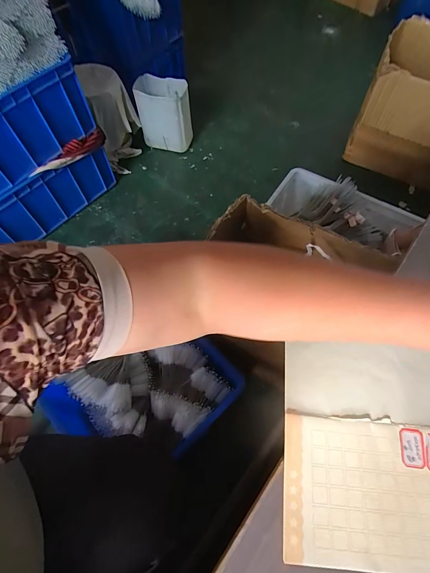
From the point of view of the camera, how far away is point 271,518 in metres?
0.257

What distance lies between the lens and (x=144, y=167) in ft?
4.788

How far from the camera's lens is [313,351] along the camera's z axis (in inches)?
13.25

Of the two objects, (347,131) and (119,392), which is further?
(347,131)

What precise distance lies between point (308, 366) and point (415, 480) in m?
0.149

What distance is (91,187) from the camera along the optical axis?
4.344 feet

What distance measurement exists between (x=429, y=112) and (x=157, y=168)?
1150mm

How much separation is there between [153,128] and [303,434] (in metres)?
1.454

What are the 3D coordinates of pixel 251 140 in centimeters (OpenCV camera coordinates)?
(19.8, -75.4, 157.5)

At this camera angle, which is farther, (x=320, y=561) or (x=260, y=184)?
(x=260, y=184)

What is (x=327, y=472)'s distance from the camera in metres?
0.274

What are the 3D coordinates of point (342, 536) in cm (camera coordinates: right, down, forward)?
(11.9, 23.4, 24.8)

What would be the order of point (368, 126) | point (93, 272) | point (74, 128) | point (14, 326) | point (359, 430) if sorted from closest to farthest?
point (14, 326)
point (93, 272)
point (359, 430)
point (74, 128)
point (368, 126)

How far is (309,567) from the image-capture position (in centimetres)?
23.7

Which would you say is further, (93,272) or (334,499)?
(334,499)

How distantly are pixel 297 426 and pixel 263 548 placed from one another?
0.112 metres

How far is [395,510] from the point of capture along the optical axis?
0.841ft

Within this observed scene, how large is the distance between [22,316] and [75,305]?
0.090 feet

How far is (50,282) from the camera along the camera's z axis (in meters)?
0.181

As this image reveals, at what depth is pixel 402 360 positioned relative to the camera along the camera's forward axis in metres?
0.323

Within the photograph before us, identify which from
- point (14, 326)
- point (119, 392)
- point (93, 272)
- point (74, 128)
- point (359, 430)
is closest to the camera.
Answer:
point (14, 326)

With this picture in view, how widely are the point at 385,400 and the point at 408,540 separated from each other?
12.6cm

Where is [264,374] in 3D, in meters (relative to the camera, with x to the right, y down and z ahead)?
(0.158, 0.277, 0.878)
